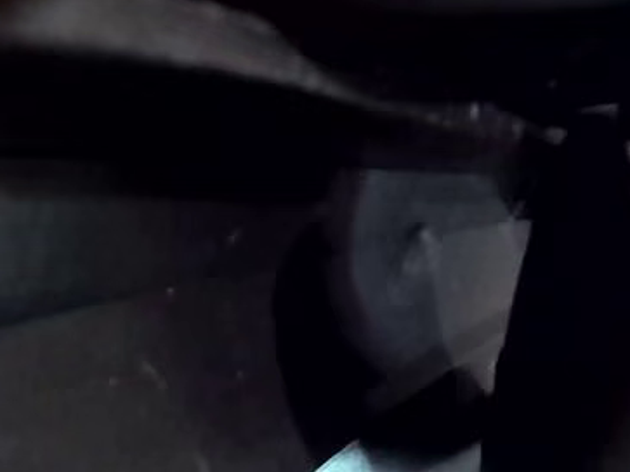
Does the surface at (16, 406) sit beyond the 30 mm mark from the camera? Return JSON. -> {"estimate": true}
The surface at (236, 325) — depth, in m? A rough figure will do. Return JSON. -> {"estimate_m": 0.07}
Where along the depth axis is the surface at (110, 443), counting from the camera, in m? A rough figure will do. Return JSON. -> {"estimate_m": 0.07}
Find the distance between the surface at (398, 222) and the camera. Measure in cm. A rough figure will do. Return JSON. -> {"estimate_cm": 9}
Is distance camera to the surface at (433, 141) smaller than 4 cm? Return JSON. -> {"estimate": false}
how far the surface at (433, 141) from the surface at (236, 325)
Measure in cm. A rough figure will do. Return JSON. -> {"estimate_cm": 4}
